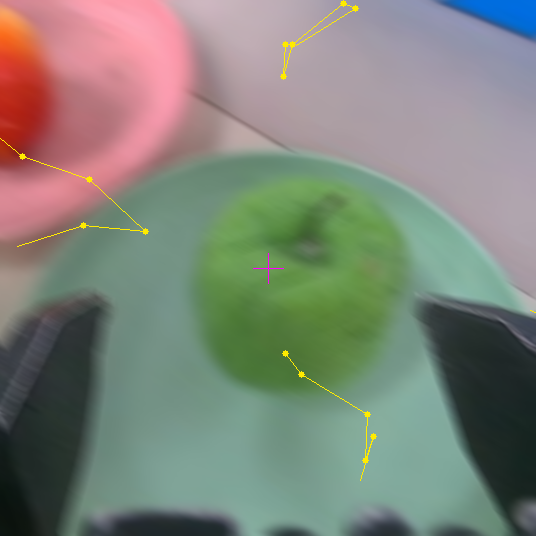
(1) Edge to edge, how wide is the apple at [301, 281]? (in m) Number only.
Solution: 0.065
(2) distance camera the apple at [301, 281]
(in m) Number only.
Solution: 0.144
